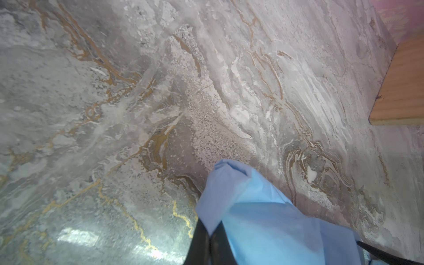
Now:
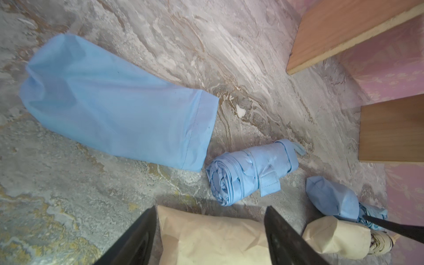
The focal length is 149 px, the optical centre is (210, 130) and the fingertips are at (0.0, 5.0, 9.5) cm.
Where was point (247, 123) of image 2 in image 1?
[316, 190]
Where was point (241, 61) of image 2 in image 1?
[321, 109]
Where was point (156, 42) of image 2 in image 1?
[232, 89]
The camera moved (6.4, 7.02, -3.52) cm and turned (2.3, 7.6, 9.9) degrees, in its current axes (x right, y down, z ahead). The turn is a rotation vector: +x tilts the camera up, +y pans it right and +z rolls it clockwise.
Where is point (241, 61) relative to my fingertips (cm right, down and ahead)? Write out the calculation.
Same point in image 1: (321, 109)
Lens distortion: small
Without the rotation = (321, 109) rotated by (-2.3, -7.6, -9.9) degrees = (288, 101)
Parallax in x = 288 - 241 = 47 px
Pixels from centre = 288 - 210 = 78 px
Depth = (focal length * move right - pixels from centre * move ahead) / parallax = (149 * 6.4 - 78 * (-3.52)) / 47 = (953.6 - (-274.56)) / 47 = 1228.16 / 47 = 26.1 cm
Right of the camera ~ 5.5 cm
Down from the camera ~ -11.3 cm
From the fingertips = (right, down, depth) - fingertips = (5.5, -11.3, 26.1) - (0.0, 5.0, 9.5) = (5.5, -16.3, 16.6) cm
Between the fingers? no
